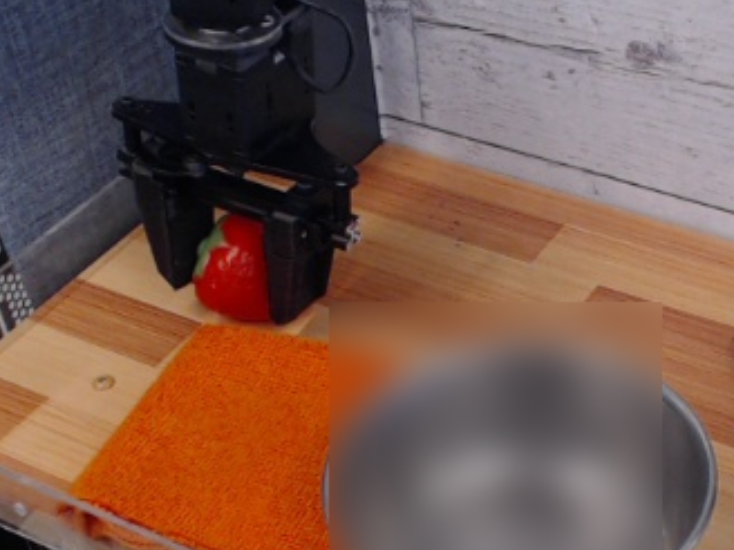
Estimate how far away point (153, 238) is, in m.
0.52
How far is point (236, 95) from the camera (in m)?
0.47
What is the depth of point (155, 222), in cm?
51.7
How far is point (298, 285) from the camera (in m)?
0.50
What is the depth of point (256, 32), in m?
0.46
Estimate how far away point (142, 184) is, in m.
0.51
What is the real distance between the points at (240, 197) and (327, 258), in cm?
3.9
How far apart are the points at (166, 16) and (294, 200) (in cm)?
7.4
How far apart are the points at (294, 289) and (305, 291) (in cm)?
1.8
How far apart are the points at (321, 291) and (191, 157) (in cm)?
7.0
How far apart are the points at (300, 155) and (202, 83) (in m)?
0.04
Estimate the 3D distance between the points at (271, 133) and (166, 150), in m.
0.05
